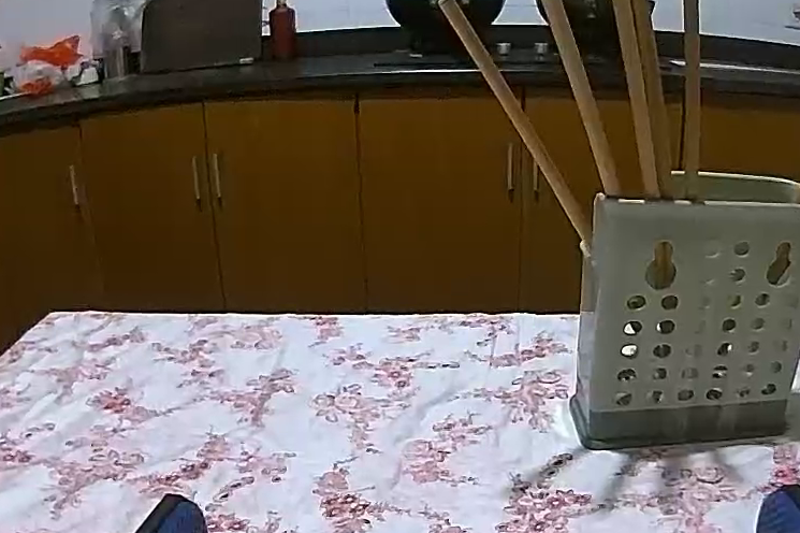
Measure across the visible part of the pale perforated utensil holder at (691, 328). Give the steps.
True size ≈ 15.7 cm
Opposite edges: (691, 441), (715, 174)
Apparent size = √((715 - 691)² + (441 - 174)²) = 268 px
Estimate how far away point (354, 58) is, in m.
1.71
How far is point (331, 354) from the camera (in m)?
0.47
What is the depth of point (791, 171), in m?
1.53
